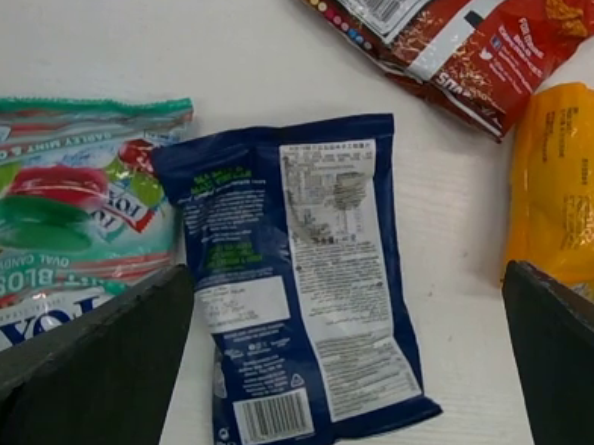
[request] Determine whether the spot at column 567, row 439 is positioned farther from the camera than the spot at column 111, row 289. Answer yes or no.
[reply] no
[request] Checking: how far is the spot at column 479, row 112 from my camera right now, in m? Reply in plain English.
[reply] 0.36 m or so.
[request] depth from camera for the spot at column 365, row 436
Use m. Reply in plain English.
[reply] Roughly 0.35 m from the viewpoint.
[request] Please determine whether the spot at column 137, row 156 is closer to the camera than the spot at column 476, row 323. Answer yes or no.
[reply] yes
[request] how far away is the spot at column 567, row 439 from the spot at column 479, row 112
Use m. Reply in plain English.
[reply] They're about 0.29 m apart.
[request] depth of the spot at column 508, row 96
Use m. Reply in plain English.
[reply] 0.36 m or so.
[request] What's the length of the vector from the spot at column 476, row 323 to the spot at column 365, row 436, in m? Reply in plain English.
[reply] The distance is about 0.10 m.
